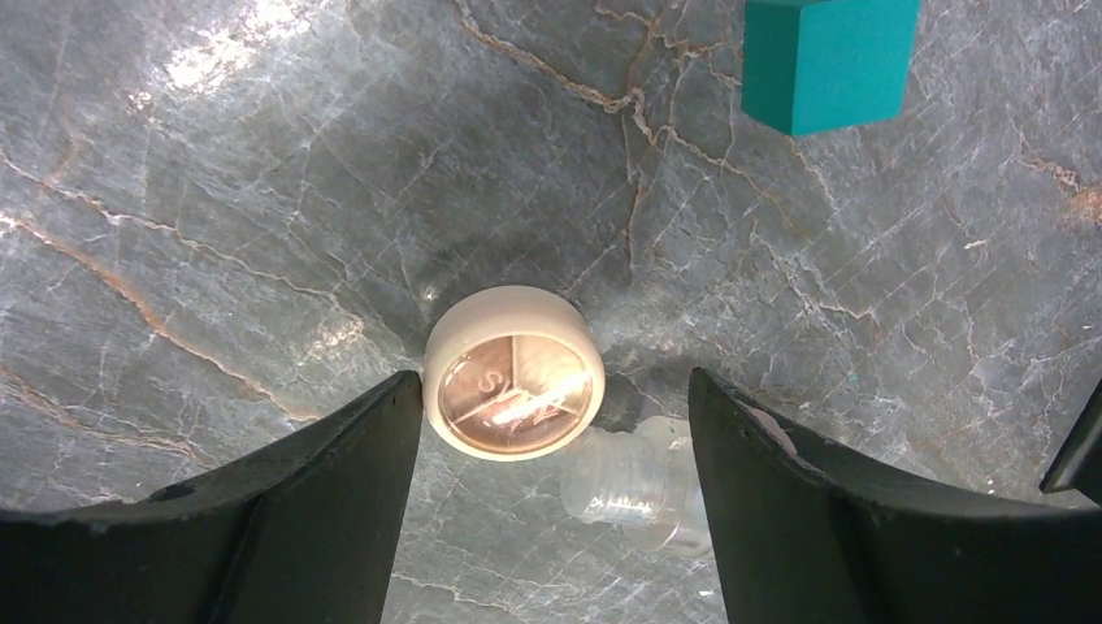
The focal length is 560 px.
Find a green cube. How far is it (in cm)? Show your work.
Position in the image: (828, 46)
Opposite edges: (743, 67), (907, 67)
Size in the image = 907 - 743 = 164 px
Physical size ≈ 3.3 cm
Distance = focal length * physical size / size in the image = 560 * 3.3 / 164 = 11.3 cm
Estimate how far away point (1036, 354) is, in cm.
20.2
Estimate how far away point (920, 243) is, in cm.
16.8
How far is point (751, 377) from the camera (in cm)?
18.4
